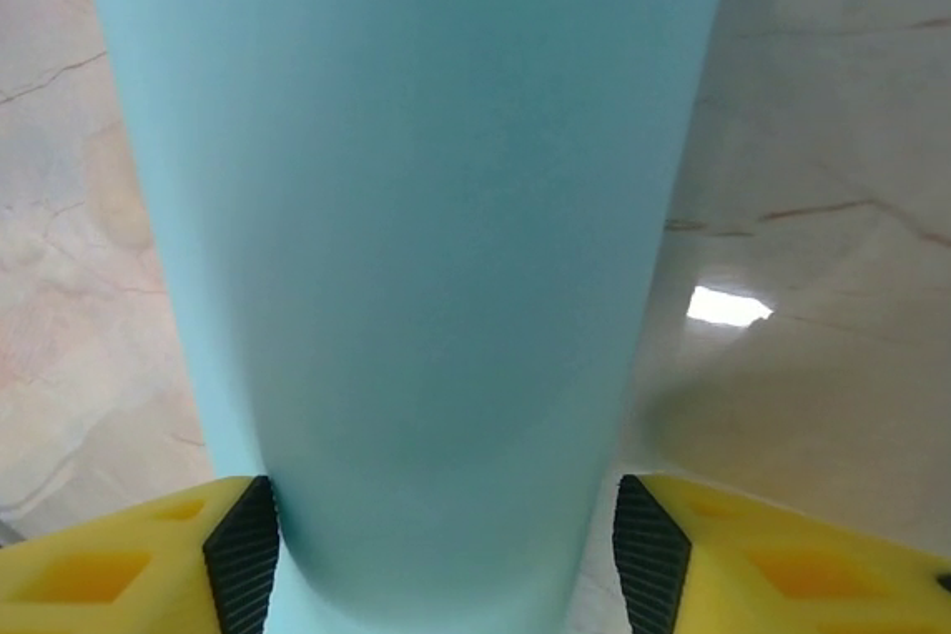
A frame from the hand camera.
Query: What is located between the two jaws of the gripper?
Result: A smooth, light blue object that narrows towards the gripper is between the jaws.
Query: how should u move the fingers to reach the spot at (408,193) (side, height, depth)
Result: left by 0.4 centimetres, up by 4.9 centimetres and back by 0.5 centimetres
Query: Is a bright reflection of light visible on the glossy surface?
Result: Yes, a bright white reflection is visible on the surface.
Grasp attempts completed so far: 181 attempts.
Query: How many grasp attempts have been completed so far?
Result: A total of 181 grasp attempts have been completed so far.
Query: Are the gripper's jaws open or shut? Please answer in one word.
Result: Open
